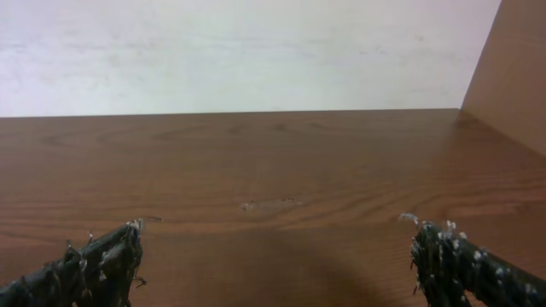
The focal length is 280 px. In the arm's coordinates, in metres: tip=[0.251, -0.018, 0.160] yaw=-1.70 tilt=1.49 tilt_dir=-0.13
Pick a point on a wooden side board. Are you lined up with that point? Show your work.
Wooden side board: at (97, 171)
Where the gripper would land, going straight down: below the picture
Error right in the picture: about -0.267 m
Error up in the picture: about 0.286 m
Picture right, in the arm's axes = (cos(yaw), sin(yaw)) = (cos(-1.70), sin(-1.70)) = (-0.129, -0.992)
Picture up, in the arm's axes = (-sin(yaw), cos(yaw)) = (0.992, -0.129)
Move = error right * picture right + error up * picture up = -0.267 * (-0.129, -0.992) + 0.286 * (0.992, -0.129) = (0.318, 0.228) m
Goal = tip + move = (0.251, -0.018) + (0.318, 0.228) = (0.569, 0.210) m
Distance to move = sqrt(0.318^2 + 0.228^2) = 0.391 m
Lined up (within 0.02 m)? 0.391 >= 0.02, so no
